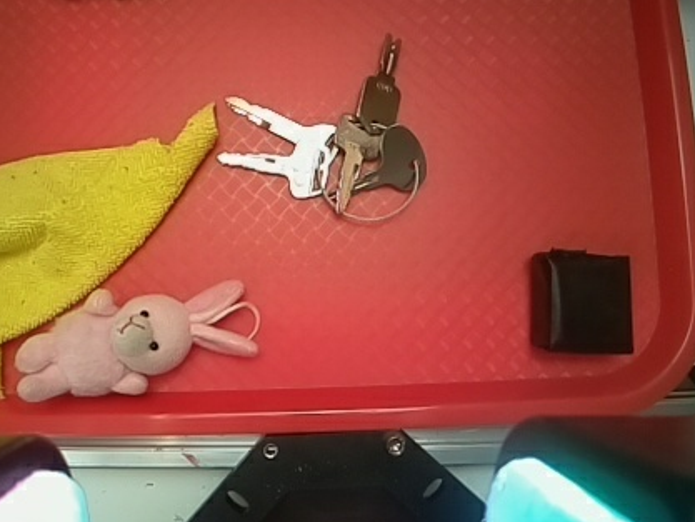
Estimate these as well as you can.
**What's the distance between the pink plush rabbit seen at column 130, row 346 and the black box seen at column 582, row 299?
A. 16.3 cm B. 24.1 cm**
B.

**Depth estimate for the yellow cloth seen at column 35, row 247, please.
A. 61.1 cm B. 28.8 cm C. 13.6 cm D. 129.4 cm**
B.

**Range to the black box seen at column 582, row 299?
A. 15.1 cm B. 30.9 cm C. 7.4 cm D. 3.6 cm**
B.

